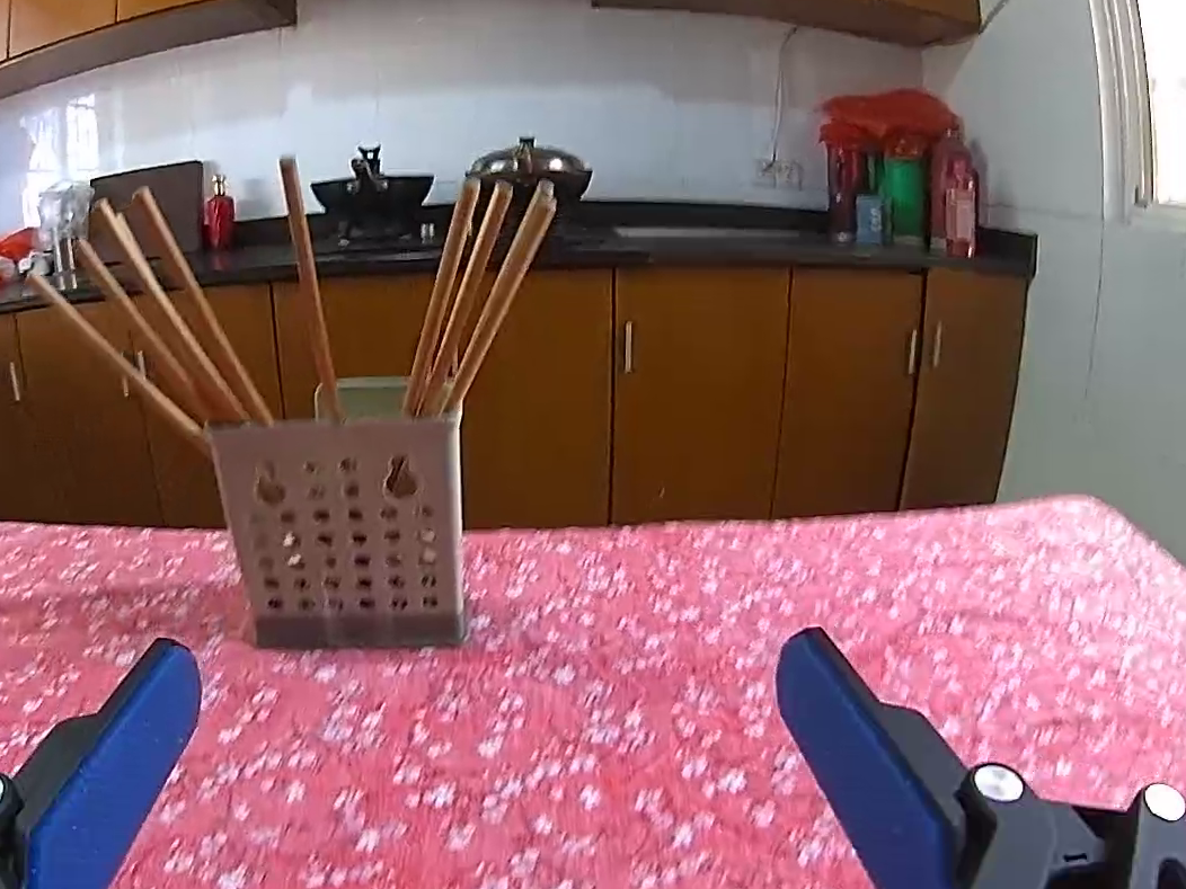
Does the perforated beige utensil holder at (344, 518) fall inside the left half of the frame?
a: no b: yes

b

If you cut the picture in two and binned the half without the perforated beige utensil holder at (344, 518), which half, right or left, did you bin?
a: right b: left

a

